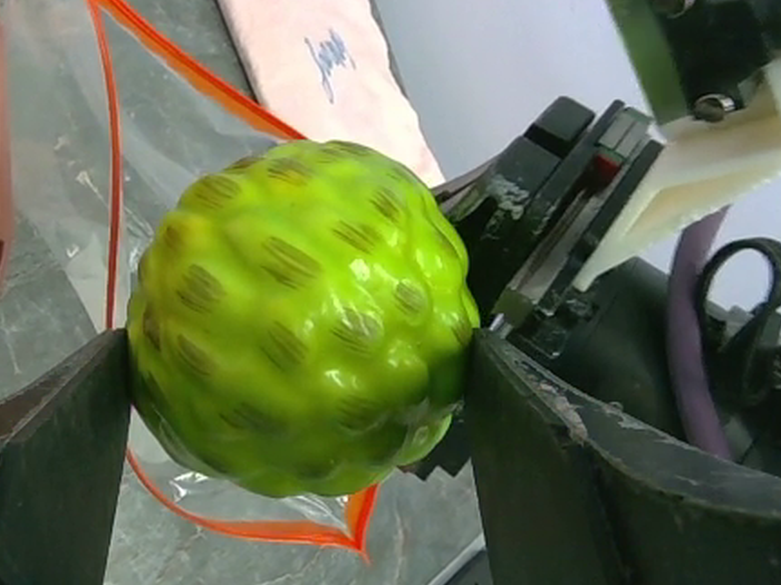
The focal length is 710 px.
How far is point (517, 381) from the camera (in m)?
0.11
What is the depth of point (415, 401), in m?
0.13
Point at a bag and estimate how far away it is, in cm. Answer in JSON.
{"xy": [122, 118], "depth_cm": 44.9}
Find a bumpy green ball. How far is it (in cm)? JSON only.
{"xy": [303, 314], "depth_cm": 12.0}
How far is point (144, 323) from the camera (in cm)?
13.0
